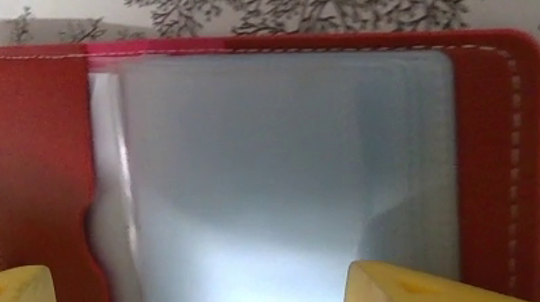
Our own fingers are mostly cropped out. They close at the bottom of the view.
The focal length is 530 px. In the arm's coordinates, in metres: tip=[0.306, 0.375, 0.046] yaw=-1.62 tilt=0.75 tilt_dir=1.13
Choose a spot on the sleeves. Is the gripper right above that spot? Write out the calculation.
Sleeves: pixel (285, 169)
Where the gripper would land: (273, 239)
Error right in the image ≈ 0.002 m
Error up in the image ≈ 0.016 m
Image right, in the arm's axes = (cos(yaw), sin(yaw)) = (cos(-1.62), sin(-1.62)) = (-0.049, -0.999)
Image up, in the arm's axes = (-sin(yaw), cos(yaw)) = (0.999, -0.049)
Move = error right * image right + error up * image up = 0.002 * (-0.049, -0.999) + 0.016 * (0.999, -0.049) = (0.016, -0.003) m
Target = tip + move = (0.306, 0.375) + (0.016, -0.003) = (0.322, 0.372) m
Distance to move = sqrt(0.016^2 + (-0.003)^2) = 0.016 m
Lined up (within 0.02 m)? 0.016 < 0.02, so yes
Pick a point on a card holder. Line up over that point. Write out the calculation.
Card holder: pixel (34, 169)
Where the gripper would land: (273, 239)
Error right in the image ≈ -0.078 m
Error up in the image ≈ 0.001 m
Image right, in the arm's axes = (cos(yaw), sin(yaw)) = (cos(-1.62), sin(-1.62)) = (-0.049, -0.999)
Image up, in the arm's axes = (-sin(yaw), cos(yaw)) = (0.999, -0.049)
Move = error right * image right + error up * image up = -0.078 * (-0.049, -0.999) + 0.001 * (0.999, -0.049) = (0.005, 0.078) m
Target = tip + move = (0.306, 0.375) + (0.005, 0.078) = (0.311, 0.453) m
Distance to move = sqrt(0.005^2 + 0.078^2) = 0.078 m
Lined up before moving (within 0.02 m)? 0.078 >= 0.02, so no
